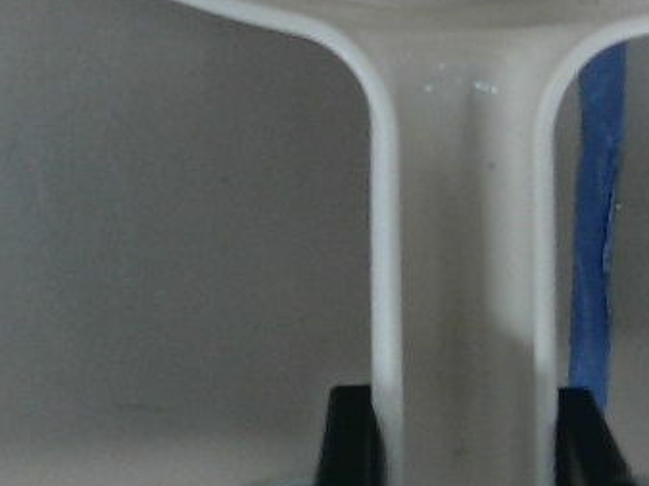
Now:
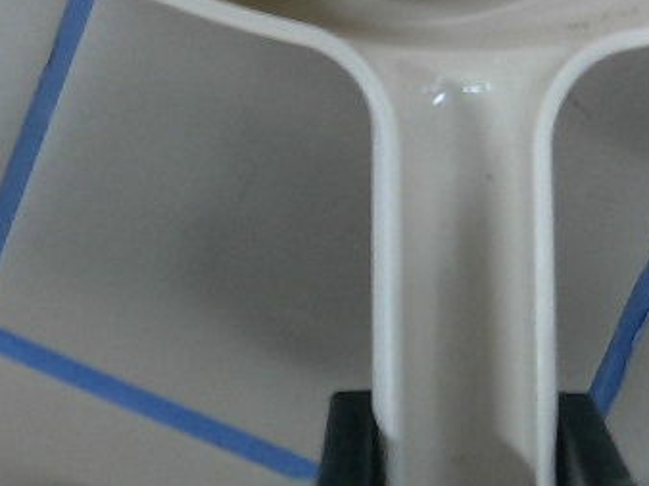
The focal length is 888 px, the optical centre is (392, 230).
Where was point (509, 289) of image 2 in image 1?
moved
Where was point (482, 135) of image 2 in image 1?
moved
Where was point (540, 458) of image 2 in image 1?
moved
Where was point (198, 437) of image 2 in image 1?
out of view
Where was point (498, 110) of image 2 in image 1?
moved
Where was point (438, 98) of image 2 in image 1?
moved
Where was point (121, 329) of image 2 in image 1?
out of view
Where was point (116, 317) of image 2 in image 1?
out of view
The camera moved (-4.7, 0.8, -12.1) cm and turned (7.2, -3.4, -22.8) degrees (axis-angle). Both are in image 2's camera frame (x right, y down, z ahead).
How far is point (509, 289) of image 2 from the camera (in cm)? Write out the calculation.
Same point in image 1: it moved, so can't triangulate
Estimated depth ≈ 14.5 cm
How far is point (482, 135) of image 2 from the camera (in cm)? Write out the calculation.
Same point in image 1: it moved, so can't triangulate
Estimated depth ≈ 15.0 cm
